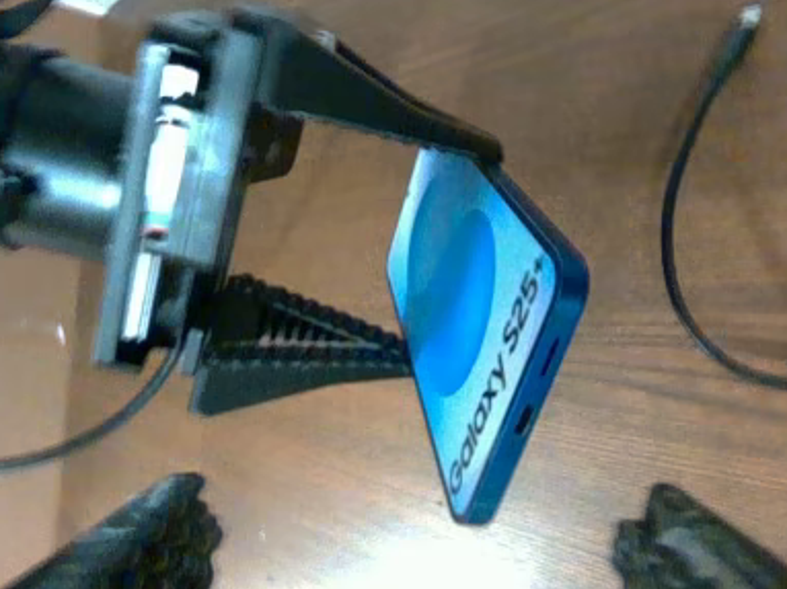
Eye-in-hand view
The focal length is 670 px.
(1) What is the two-direction offset between the gripper axis and the phone at pixel (483, 265)?
Solution: Needs 0.6 inches right and 0.0 inches up to point at the phone at pixel (483, 265).
(2) How far must the jaws travel forward to reach the level of the phone at pixel (483, 265)?
Solution: 3.3 inches more.
